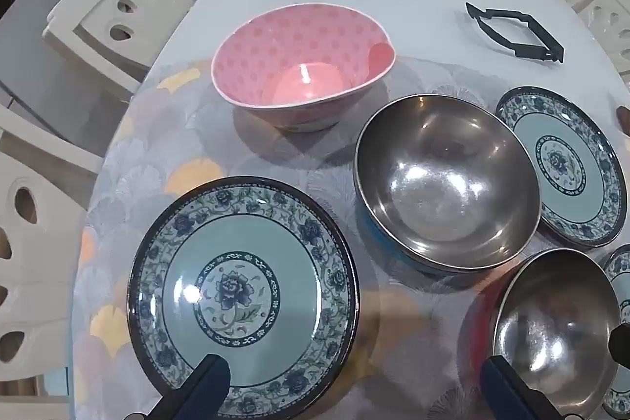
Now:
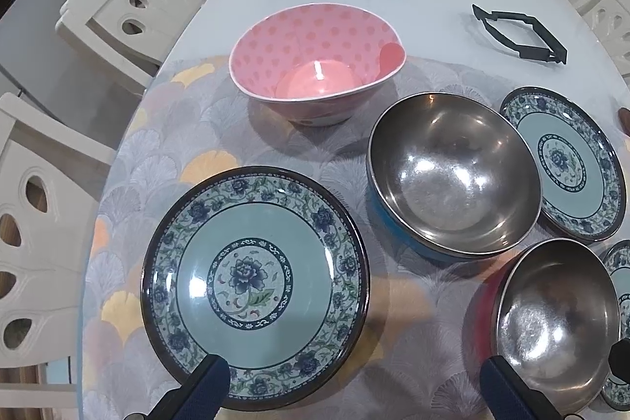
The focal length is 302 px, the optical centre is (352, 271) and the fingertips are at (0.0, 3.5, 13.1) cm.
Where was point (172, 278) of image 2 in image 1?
[158, 294]
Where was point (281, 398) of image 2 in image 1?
[270, 417]
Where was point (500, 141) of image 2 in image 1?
[496, 145]
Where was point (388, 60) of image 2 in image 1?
[377, 61]
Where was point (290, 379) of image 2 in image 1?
[279, 397]
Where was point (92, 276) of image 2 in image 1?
[80, 290]
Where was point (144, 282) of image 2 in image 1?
[130, 297]
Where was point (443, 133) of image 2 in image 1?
[435, 138]
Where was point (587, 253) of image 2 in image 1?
[587, 261]
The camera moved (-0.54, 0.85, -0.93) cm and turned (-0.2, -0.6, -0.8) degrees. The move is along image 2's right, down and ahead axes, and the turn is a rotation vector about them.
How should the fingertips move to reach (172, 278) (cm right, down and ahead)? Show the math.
In image 1: (158, 294)
Lens distortion: too large to triangulate
Estimated depth ≈ 20.3 cm
Right of the camera ≈ -13.8 cm
Down from the camera ≈ 0.5 cm
Offset = (right, down, depth) − fingertips = (-13.8, 0.5, 20.3) − (0.0, 3.5, 13.1) = (-13.8, -3.0, 7.2) cm
Between the fingers? no
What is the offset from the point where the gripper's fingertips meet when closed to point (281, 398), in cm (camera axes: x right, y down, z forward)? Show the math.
In image 1: (270, 417)
Lens distortion: too large to triangulate
Estimated depth ≈ 17.9 cm
Right of the camera ≈ -4.6 cm
Down from the camera ≈ 8.2 cm
Offset = (right, down, depth) − fingertips = (-4.6, 8.2, 17.9) − (0.0, 3.5, 13.1) = (-4.6, 4.7, 4.8) cm
Between the fingers? no
